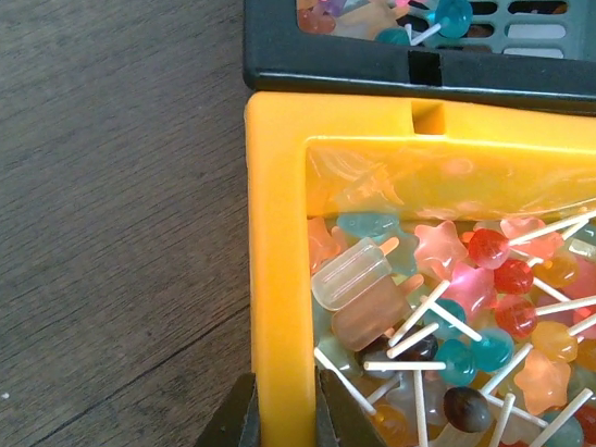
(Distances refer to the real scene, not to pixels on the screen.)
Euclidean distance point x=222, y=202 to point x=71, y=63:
7.1 centimetres
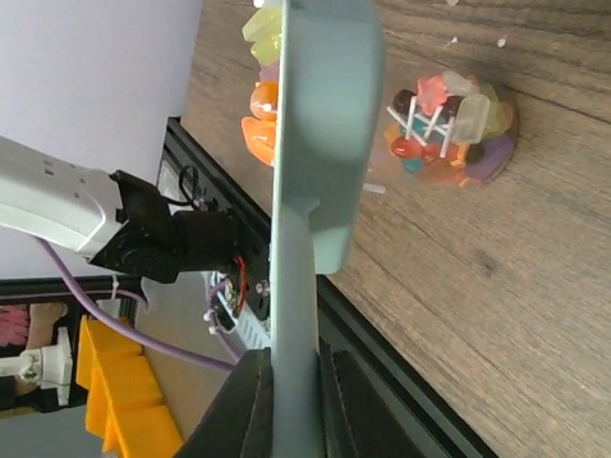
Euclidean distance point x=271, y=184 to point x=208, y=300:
18.3 centimetres
